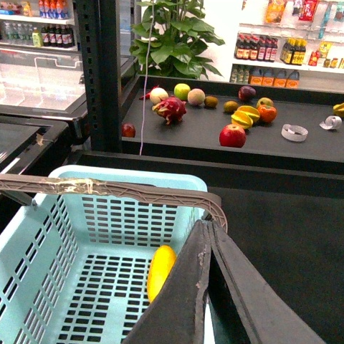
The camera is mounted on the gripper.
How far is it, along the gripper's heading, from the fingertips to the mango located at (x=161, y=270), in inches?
Approximately 11.3 inches.
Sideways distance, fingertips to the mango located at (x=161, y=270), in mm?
From here, 37 millimeters to the left.
